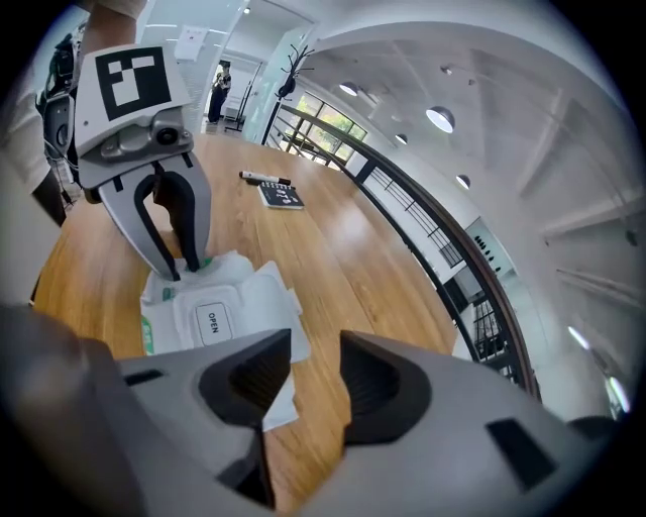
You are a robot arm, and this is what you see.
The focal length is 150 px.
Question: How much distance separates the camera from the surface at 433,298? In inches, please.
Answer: 18.0 inches

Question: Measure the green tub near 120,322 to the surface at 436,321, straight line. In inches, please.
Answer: I don't see any green tub in this image.

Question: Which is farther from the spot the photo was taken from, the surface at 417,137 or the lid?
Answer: The surface at 417,137

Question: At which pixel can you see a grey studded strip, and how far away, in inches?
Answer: I can't spot any grey studded strip.

